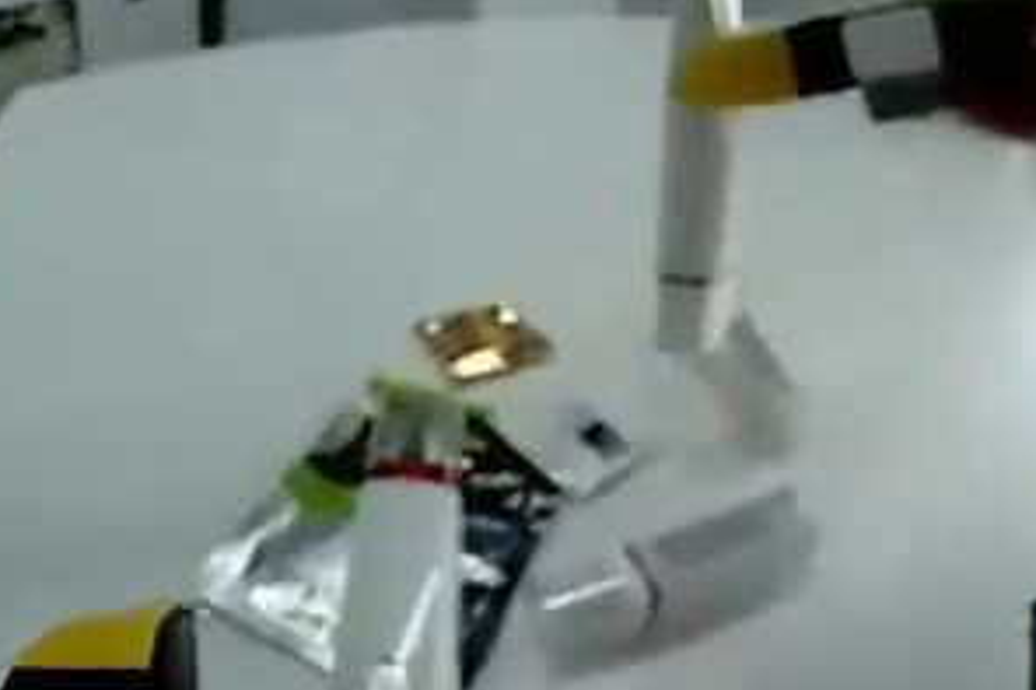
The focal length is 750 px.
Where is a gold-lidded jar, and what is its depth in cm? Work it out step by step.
Location: (484, 345)
Edges: (431, 356), (539, 329)
Size in the image = √((539 − 431)² + (356 − 329)²) = 111 px
Physical size ≈ 6.4 cm
Depth = focal length × physical size / size in the image = 750 × 6.4 / 111 = 43.2 cm
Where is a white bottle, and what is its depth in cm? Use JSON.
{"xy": [677, 562], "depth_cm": 25.9}
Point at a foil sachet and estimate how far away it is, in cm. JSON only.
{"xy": [274, 572], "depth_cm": 26.2}
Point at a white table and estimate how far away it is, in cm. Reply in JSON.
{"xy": [99, 239], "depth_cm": 46.9}
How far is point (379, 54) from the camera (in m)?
0.93
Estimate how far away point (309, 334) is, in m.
0.40
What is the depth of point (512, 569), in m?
0.28
